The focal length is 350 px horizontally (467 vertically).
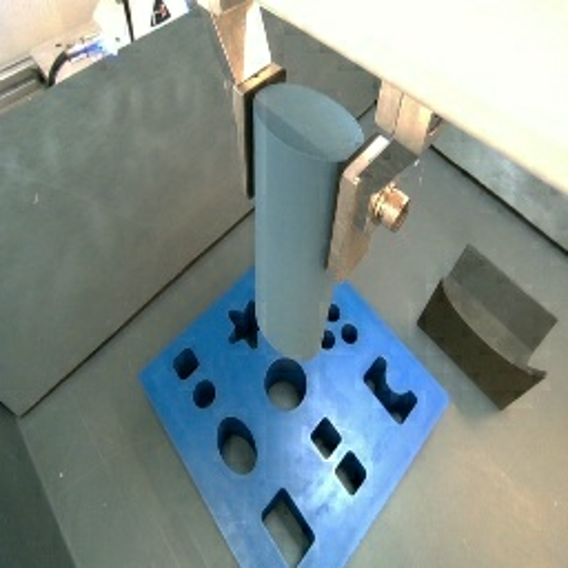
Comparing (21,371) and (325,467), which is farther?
(21,371)

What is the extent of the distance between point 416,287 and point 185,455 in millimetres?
330

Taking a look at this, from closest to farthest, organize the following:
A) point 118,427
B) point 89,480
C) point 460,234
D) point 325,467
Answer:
point 325,467 → point 89,480 → point 118,427 → point 460,234

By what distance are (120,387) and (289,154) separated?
0.355 m

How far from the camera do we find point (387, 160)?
4.61 inches

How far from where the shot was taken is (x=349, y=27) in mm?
79

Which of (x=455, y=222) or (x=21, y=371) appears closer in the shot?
(x=21, y=371)

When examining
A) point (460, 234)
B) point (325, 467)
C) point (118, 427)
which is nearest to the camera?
point (325, 467)

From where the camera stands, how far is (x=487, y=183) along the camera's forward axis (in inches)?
21.40

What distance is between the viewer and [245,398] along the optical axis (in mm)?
348

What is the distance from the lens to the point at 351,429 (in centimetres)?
33.8

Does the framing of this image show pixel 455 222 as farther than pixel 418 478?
Yes

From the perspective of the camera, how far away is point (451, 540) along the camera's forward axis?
34.4 centimetres

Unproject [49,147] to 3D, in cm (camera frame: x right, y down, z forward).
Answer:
(-24.6, -11.3, 37.2)

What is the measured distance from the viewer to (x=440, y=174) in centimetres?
56.0

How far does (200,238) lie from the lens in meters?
0.472

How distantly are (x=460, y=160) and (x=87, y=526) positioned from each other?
0.630 meters

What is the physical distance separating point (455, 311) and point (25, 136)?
48.5 cm

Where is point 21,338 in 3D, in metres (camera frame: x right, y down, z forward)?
(-0.278, 0.042, 0.373)

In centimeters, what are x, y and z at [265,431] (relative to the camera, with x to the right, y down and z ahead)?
(-1.2, 10.5, 33.4)

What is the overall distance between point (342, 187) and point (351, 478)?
0.293 metres

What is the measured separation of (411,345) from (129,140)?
1.280 feet

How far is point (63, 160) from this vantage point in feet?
1.243
